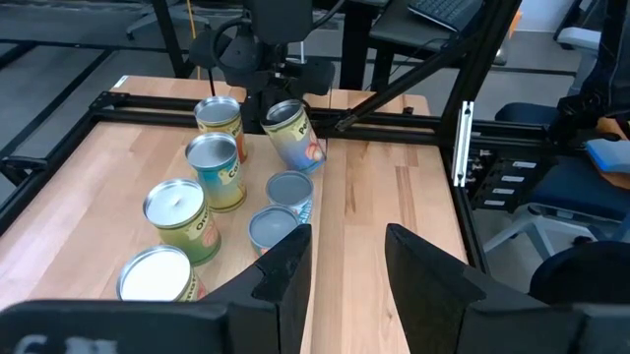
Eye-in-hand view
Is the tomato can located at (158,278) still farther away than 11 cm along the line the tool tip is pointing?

Yes.

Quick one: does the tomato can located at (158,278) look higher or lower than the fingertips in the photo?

Lower.

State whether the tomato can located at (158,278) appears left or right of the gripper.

left

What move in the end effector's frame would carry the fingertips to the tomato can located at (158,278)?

16.2 cm left / 13.5 cm down / 15.4 cm forward.

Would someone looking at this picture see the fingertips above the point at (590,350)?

Yes.

